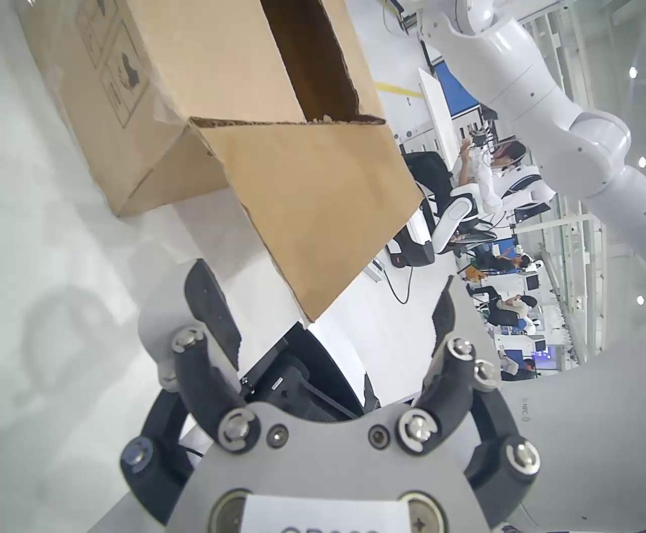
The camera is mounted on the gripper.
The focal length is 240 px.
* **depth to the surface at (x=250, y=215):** 0.127 metres.
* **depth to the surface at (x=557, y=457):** 0.276 metres.
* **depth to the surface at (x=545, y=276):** 4.945 metres.
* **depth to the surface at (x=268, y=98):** 0.158 metres.
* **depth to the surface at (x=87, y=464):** 0.169 metres.
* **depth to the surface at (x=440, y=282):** 3.522 metres.
